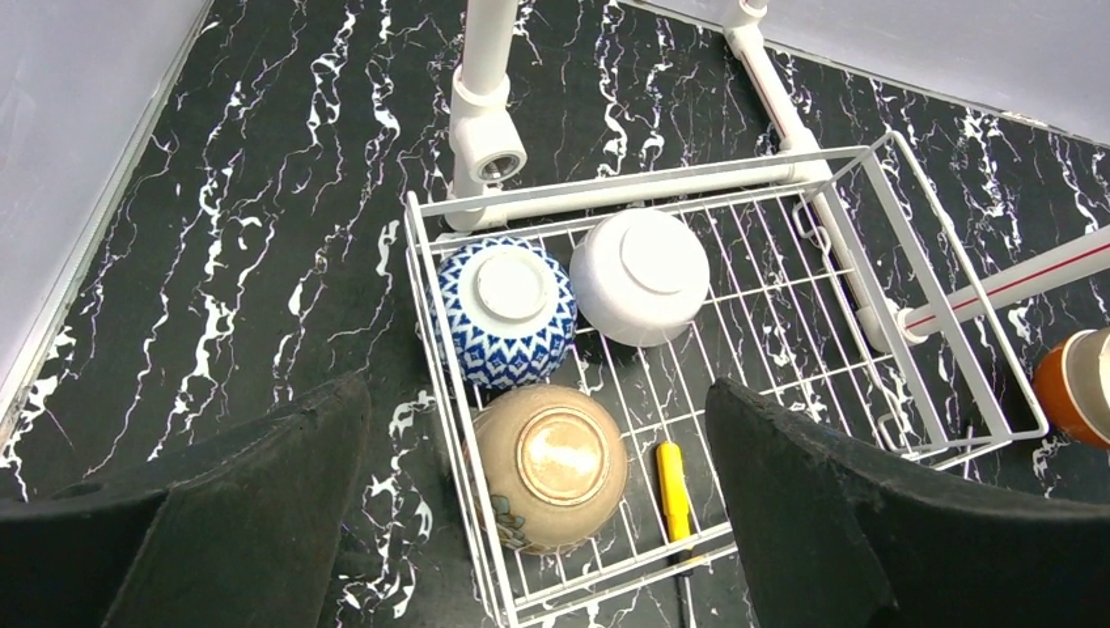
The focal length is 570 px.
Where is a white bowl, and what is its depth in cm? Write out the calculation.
Pixel: (638, 262)
Opposite edges: (593, 326), (689, 229)
Span in the image = √((689 − 593)² + (326 − 229)²) = 136 px
Physical span ≈ 10.3 cm
Distance from the camera = focal length × physical span ÷ span in the image = 570 × 10.3 ÷ 136 = 43.2 cm
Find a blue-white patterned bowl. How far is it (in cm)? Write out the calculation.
Pixel: (507, 291)
Opposite edges: (449, 325), (573, 295)
Span in the image = √((573 − 449)² + (325 − 295)²) = 128 px
Physical span ≈ 8.8 cm
Distance from the camera = focal length × physical span ÷ span in the image = 570 × 8.8 ÷ 128 = 39.2 cm
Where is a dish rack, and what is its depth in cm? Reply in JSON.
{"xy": [799, 353], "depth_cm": 52.7}
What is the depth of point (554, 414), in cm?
34.8
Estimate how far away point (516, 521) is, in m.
0.335
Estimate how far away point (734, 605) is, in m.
0.438
